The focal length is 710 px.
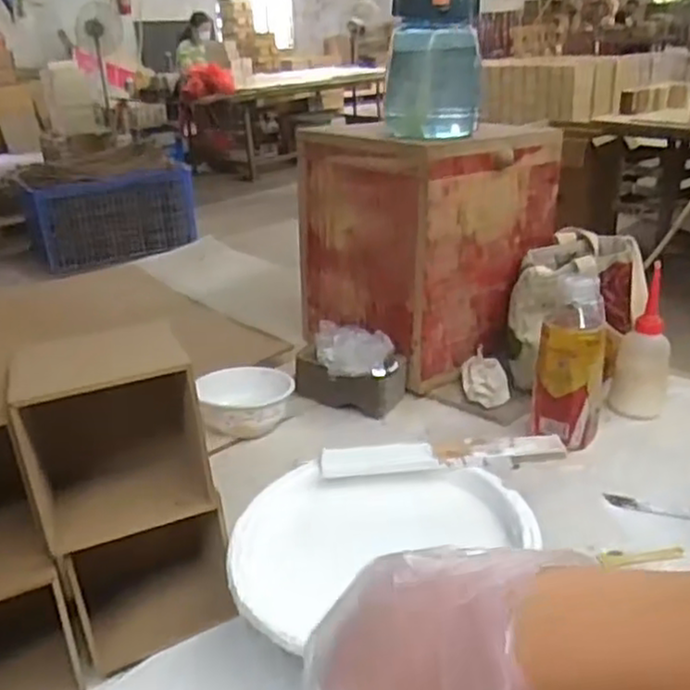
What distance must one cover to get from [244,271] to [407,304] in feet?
2.461

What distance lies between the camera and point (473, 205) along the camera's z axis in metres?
0.859

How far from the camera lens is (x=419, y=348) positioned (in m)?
0.882

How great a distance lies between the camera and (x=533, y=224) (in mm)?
946

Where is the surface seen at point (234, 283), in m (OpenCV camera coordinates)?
(-0.240, -0.133, 1.557)

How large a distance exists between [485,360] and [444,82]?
33.9 centimetres

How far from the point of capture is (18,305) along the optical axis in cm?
123.2

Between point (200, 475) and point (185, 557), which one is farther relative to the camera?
point (185, 557)

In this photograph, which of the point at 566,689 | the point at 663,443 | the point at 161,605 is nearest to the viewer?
the point at 566,689

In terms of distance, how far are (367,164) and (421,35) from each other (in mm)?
157

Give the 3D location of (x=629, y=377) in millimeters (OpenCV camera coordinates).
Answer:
(330, 37, 824)

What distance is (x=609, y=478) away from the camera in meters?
0.742

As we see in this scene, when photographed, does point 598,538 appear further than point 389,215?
No

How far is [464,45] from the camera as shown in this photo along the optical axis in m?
0.826

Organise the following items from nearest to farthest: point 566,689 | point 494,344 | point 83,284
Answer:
point 566,689 < point 494,344 < point 83,284

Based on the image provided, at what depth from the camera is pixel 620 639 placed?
0.244m

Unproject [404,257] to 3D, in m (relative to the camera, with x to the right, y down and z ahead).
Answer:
(0.071, -0.106, 0.857)

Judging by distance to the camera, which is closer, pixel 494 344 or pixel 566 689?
pixel 566 689

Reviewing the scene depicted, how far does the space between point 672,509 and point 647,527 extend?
0.132 feet

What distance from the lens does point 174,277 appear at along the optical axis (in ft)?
5.082

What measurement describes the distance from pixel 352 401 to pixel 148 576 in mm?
341

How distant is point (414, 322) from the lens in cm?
87.2

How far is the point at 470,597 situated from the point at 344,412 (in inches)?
24.13
